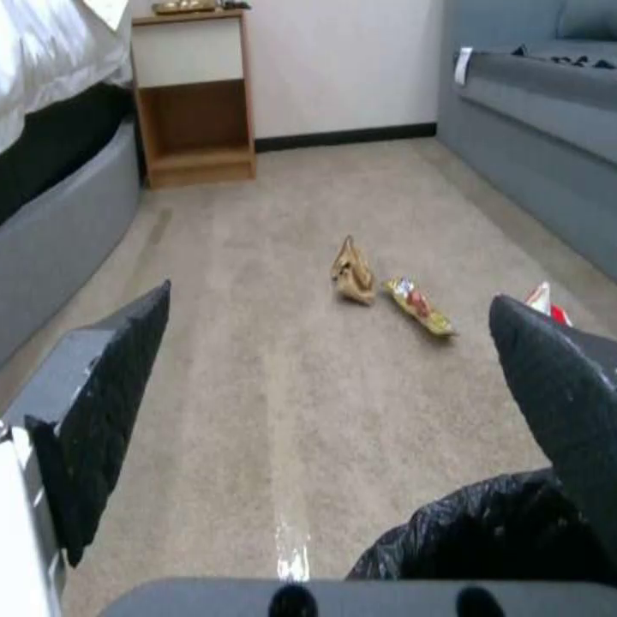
Check whether the width of the tan crumpled scrap is under 1 inch.
Options: No | Yes
No
Could you work out the distance between the multicoloured snack wrapper and the tan crumpled scrap?
Options: 12.4 inches | 6.3 inches
6.3 inches
How long is the tan crumpled scrap from one end to the other?
Options: 5.2 inches | 2.3 inches | 3.5 inches | 1.6 inches
5.2 inches
